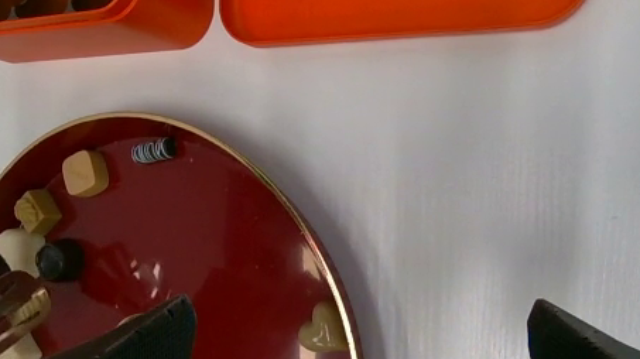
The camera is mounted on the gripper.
If you cut the picture in two and binned the half with the part of the orange box @ (x=156, y=6), which half, left or right, did you bin?
Options: right | left
left
Sweeping your eyes across from the right edge, would the plate @ (x=195, y=224) be seen before or after the midpoint?
Options: after | before
after
